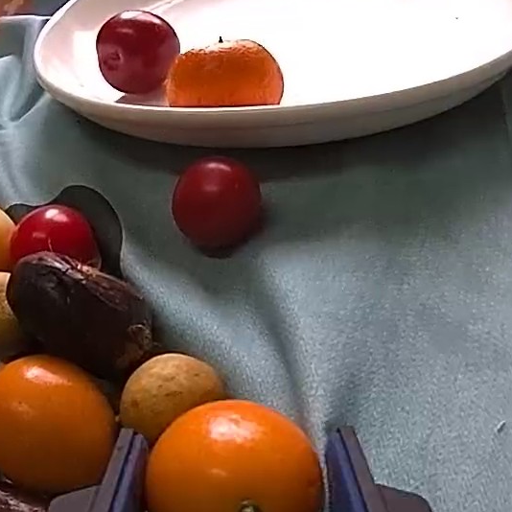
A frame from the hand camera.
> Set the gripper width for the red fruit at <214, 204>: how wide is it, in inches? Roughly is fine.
1
